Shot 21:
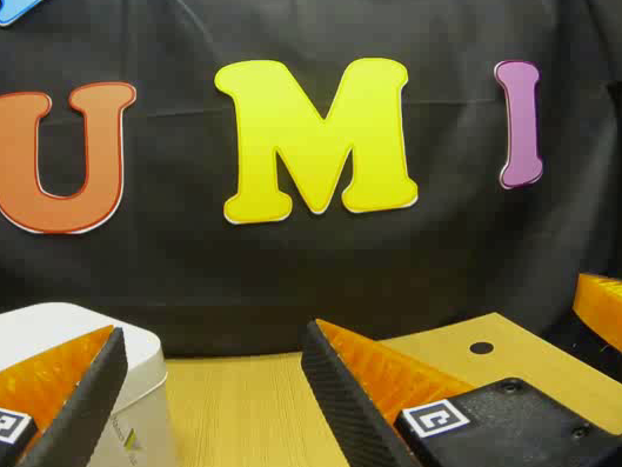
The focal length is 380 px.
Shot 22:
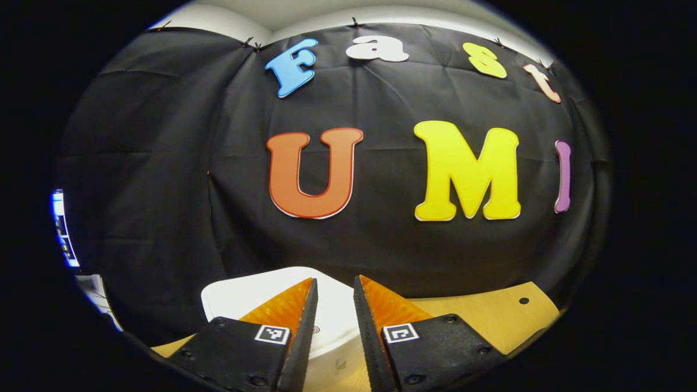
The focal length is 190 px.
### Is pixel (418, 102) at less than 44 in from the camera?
Yes.

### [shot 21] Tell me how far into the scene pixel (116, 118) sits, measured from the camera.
Somewhere near 21.0 in.

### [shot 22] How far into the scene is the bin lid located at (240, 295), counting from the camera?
The depth is 7.6 in.

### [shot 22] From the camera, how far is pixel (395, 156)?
I'd estimate 18.3 in.

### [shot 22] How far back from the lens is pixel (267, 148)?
Around 22.2 in.

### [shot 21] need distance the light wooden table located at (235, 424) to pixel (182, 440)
Straight line: 3.5 in.

